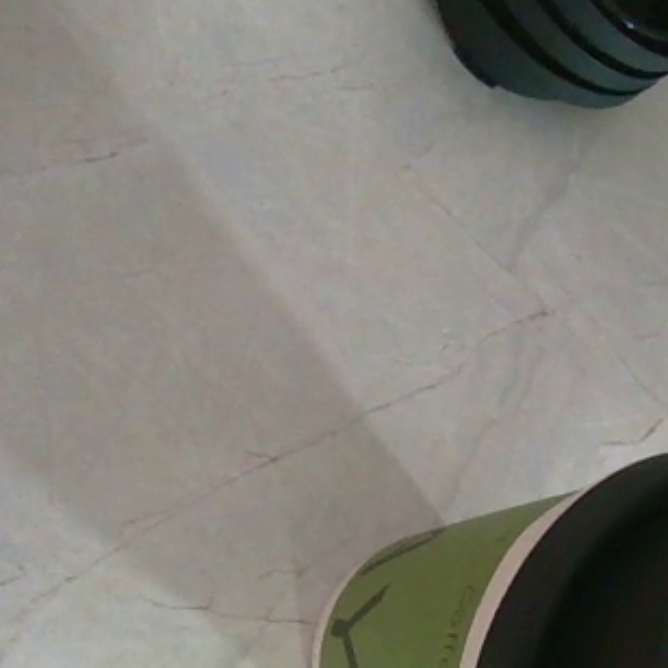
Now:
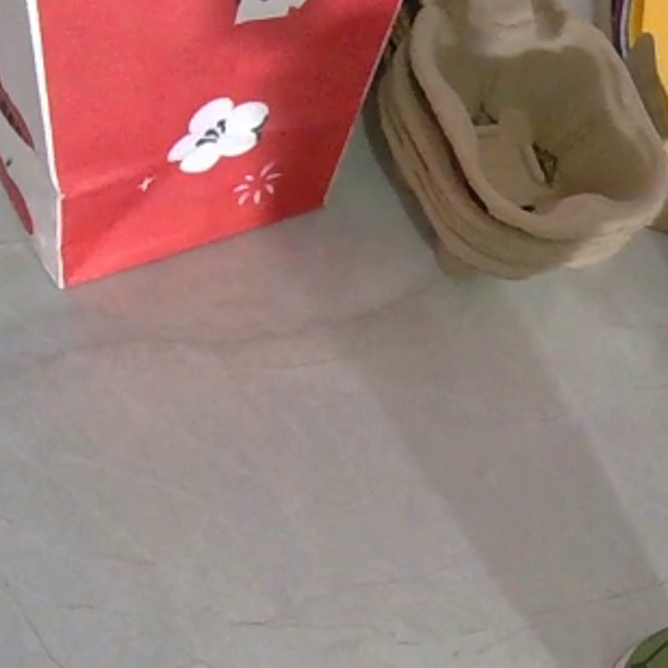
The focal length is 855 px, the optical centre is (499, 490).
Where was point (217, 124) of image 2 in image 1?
out of view
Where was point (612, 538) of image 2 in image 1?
[257, 363]
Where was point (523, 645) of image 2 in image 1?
[106, 583]
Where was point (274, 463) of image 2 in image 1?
out of view
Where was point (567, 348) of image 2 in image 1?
[122, 7]
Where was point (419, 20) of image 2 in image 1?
out of view
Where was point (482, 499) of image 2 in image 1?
out of view
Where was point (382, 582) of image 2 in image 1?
out of view
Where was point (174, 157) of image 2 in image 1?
out of view
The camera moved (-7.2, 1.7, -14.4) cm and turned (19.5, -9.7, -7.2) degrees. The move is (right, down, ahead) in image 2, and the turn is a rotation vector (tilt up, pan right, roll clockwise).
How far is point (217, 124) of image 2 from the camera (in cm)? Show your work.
Same point in image 1: out of view, so can't triangulate
Depth by eye: about 27.2 cm
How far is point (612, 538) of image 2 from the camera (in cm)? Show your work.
Same point in image 1: (257, 363)
Lens distortion: small
With the camera's turn undone = (257, 363) rotated by (-19.5, 9.7, 7.2) degrees = (407, 637)
Shift in x = 407 - 612 = -205 px
Pixels from centre = 407 - 499 = -92 px
Depth = (focal length * move right - pixels from centre * move ahead) / shift = (855 * (-7.2) - (-92) * (-14.4)) / (-205) = (-6156 - 1324.8) / (-205) = -7480.8 / (-205) = 36.5 cm
